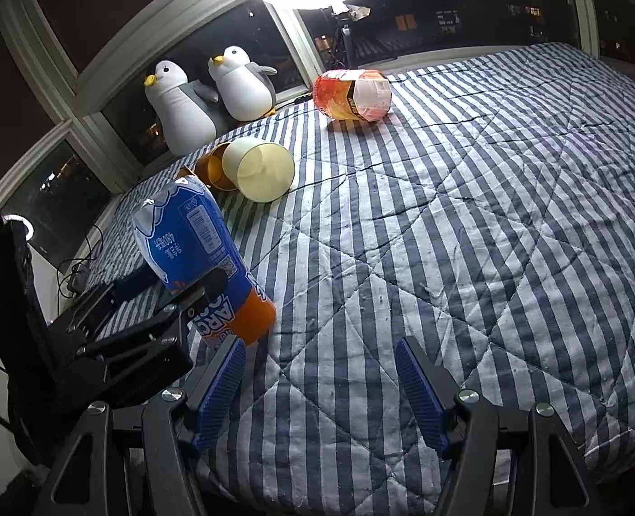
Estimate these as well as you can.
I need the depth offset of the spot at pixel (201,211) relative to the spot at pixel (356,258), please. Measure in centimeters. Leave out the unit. -6.8
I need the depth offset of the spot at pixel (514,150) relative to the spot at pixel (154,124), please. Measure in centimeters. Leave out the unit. -48.5
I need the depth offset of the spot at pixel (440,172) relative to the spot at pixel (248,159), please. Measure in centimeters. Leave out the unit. -4.4
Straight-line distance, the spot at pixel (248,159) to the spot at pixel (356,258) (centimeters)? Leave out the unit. 17.1
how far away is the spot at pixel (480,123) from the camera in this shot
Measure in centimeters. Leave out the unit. 28.3
